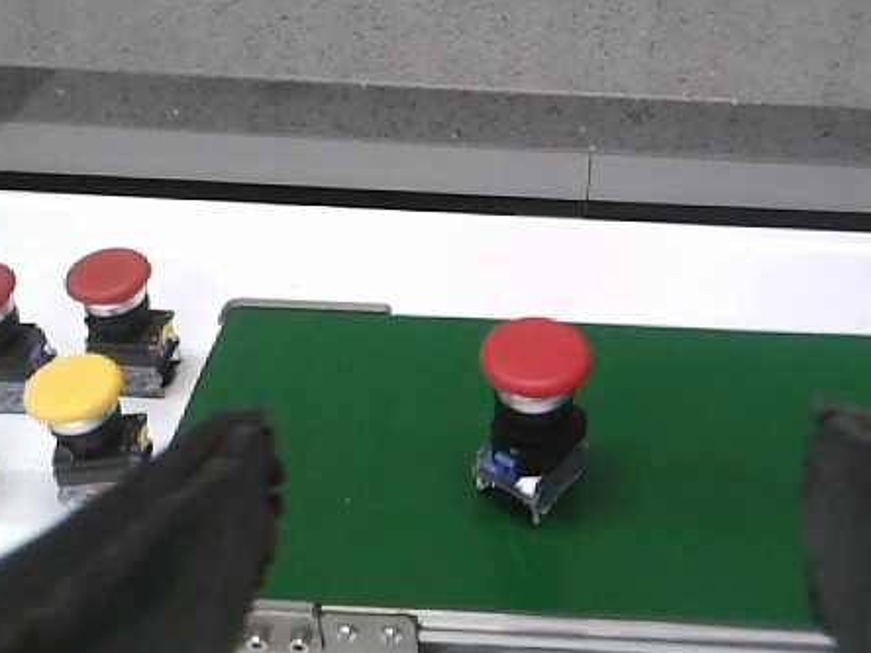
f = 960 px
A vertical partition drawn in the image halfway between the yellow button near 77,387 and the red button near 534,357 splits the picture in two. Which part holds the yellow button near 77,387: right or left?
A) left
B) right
A)
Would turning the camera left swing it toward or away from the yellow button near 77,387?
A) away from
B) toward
B)
